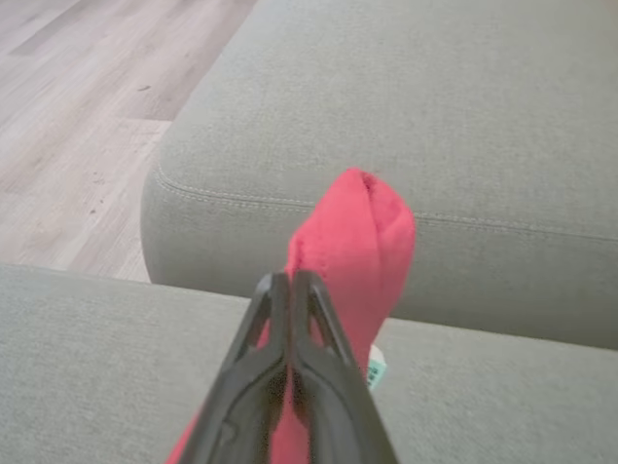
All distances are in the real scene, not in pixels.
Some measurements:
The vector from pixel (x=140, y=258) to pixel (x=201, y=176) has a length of 434 millimeters.
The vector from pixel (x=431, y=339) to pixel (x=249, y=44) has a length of 466 millimeters.
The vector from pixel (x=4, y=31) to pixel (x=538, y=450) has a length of 2021 millimeters.
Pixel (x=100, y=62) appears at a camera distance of 1419 millimeters.
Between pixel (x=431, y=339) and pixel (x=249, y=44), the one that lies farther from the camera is pixel (x=249, y=44).
